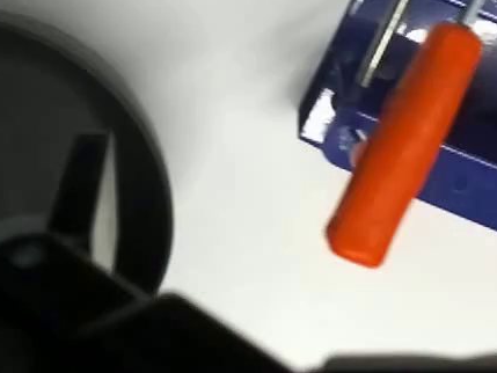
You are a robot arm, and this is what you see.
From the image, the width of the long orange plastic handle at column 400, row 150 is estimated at 2.2 cm.
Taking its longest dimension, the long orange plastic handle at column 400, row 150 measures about 8.8 cm.
